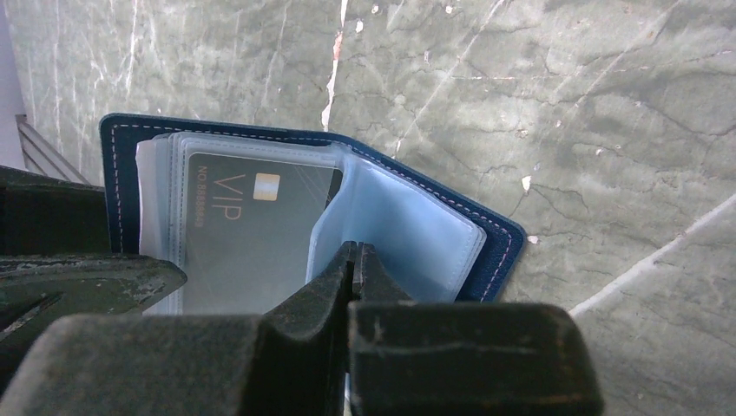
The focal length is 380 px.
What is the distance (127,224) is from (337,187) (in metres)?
0.079

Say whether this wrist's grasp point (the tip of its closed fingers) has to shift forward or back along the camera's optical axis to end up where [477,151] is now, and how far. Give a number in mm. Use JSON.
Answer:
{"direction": "back", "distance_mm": 29}

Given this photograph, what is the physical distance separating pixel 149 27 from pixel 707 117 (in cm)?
27.5

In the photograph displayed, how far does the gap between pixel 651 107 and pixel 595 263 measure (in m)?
0.044

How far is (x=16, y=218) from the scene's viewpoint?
0.459 feet

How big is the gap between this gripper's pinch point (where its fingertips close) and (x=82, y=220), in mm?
113

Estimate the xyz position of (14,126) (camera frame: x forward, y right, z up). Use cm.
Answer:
(48.9, -47.3, 10.5)

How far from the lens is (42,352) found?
0.033 metres

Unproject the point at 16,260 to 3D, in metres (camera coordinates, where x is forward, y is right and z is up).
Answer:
(0.113, -0.108, -0.016)

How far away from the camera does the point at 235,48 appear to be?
0.602 ft

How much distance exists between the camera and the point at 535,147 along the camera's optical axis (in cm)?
10.9

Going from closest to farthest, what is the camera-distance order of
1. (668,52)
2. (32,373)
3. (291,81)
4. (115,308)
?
1. (32,373)
2. (668,52)
3. (115,308)
4. (291,81)

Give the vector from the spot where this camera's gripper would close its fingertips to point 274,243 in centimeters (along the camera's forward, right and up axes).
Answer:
(0.0, -3.4, 0.4)

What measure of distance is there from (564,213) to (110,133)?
0.146 m

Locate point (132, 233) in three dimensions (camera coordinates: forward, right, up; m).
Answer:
(0.140, -0.091, -0.010)

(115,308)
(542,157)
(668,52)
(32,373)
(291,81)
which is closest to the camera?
(32,373)

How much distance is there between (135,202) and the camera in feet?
0.444

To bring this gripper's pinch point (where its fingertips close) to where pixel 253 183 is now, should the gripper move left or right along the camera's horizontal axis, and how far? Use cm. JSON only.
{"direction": "left", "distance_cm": 3.9}

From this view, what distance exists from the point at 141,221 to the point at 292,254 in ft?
0.185

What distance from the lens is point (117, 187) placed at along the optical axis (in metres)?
0.132

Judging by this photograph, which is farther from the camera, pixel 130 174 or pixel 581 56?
pixel 130 174

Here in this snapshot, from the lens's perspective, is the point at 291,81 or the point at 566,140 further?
the point at 291,81

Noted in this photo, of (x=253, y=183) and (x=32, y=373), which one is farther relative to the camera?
(x=253, y=183)

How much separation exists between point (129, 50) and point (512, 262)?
10.98 inches

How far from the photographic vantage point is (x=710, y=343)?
9.4cm

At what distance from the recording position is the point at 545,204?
0.365 ft

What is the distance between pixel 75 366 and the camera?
1.24 inches
